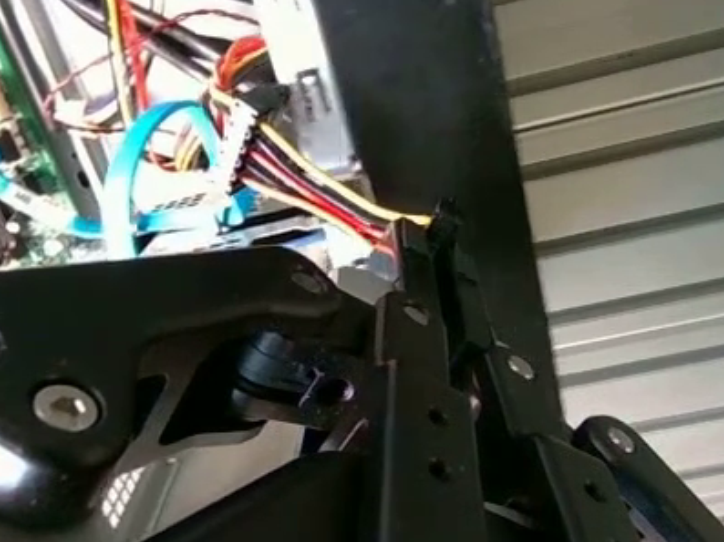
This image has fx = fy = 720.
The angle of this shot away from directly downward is 23°.
